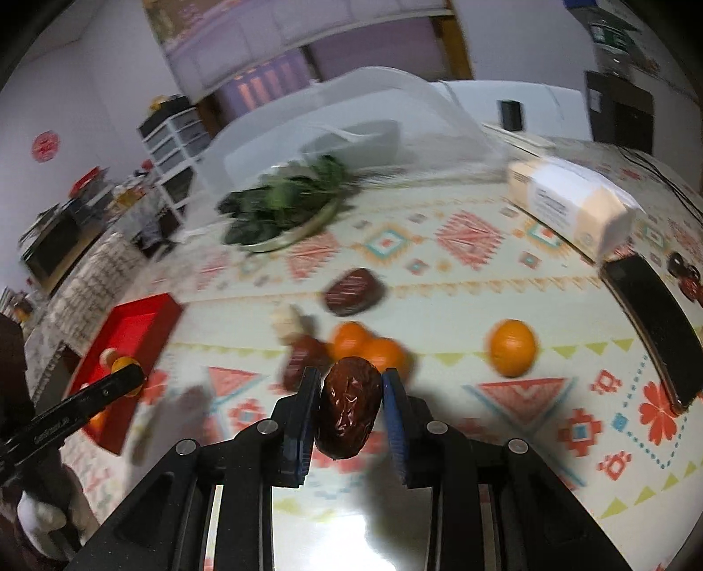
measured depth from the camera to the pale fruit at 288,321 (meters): 0.21
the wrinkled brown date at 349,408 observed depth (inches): 4
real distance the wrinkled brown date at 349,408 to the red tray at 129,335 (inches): 18
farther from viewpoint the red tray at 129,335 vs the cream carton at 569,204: red tray
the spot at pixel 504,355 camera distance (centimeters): 14
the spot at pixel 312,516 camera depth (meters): 0.12
